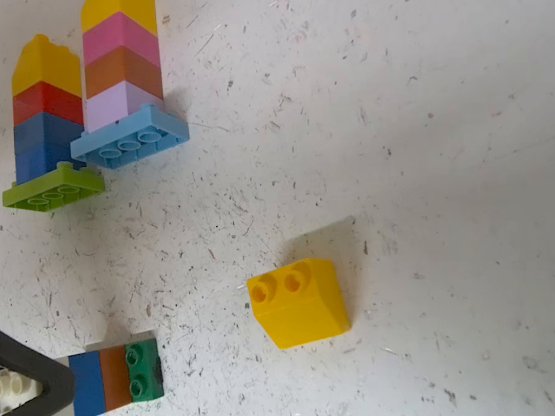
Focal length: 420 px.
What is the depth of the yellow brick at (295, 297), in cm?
18.4
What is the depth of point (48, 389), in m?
0.191
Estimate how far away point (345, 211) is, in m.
0.195
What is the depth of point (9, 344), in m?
0.172
